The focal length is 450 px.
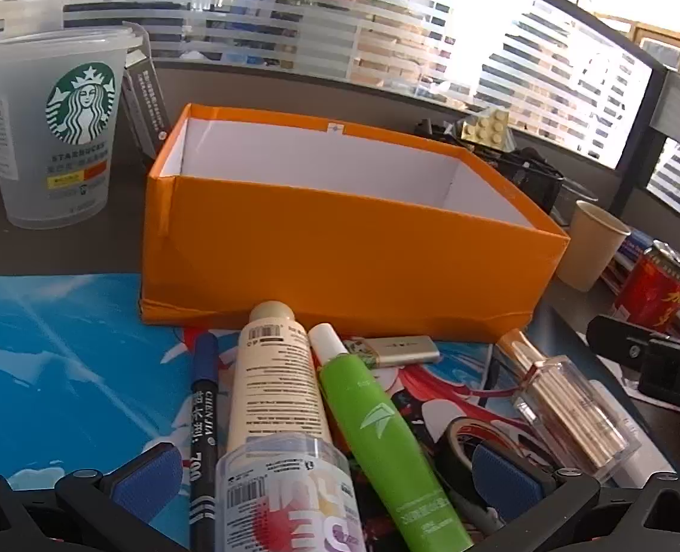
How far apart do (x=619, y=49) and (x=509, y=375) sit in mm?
579

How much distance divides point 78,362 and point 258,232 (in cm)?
13.3

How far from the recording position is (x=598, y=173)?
2.089 feet

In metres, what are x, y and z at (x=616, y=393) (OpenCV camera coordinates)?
(0.243, 0.094, 0.325)

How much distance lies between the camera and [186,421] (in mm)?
217

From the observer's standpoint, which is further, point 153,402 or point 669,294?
point 669,294

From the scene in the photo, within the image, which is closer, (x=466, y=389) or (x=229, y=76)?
(x=466, y=389)

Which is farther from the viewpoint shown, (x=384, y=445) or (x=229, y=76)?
(x=229, y=76)

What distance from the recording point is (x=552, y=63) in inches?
21.00

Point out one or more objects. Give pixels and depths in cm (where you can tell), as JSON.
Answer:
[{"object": "green tube", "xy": [388, 451], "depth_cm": 20.5}, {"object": "empty orange box", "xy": [346, 260], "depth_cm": 27.0}, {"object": "silver USB stick", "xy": [403, 351], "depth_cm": 29.2}, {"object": "cream bottle", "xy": [274, 380], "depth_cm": 22.0}, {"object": "clear labelled jar", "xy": [289, 505]}, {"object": "clear perfume bottle", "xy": [567, 403]}]

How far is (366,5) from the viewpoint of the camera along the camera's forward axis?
46.4cm

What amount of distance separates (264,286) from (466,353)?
0.523ft

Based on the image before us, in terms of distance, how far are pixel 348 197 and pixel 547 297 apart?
0.30 m

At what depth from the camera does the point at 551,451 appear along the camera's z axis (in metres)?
0.25

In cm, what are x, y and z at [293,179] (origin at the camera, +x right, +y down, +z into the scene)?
(-4.5, -9.7, 43.8)

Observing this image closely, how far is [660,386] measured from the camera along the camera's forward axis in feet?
0.44

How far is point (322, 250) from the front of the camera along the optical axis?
0.26 m

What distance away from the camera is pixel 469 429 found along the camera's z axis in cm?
23.3
